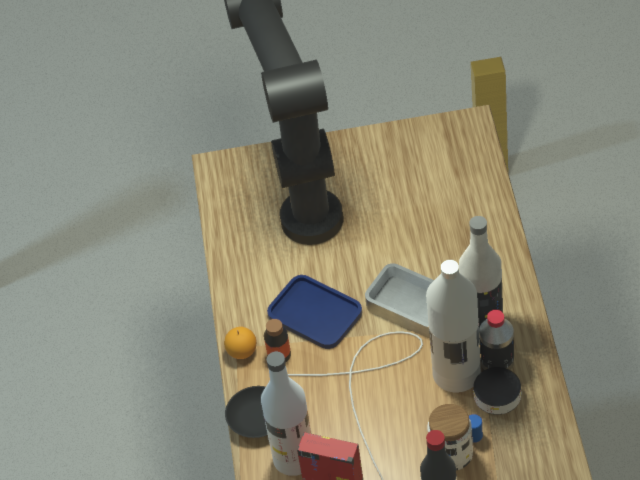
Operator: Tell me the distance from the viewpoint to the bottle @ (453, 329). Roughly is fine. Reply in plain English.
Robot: The bottle @ (453, 329) sits about 3.4 meters away.
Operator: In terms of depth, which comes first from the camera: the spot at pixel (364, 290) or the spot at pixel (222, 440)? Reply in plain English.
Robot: It's the spot at pixel (364, 290).
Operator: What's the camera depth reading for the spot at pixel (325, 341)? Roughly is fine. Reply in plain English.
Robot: Maybe 3.6 meters.
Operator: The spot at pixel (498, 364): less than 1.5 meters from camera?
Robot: No
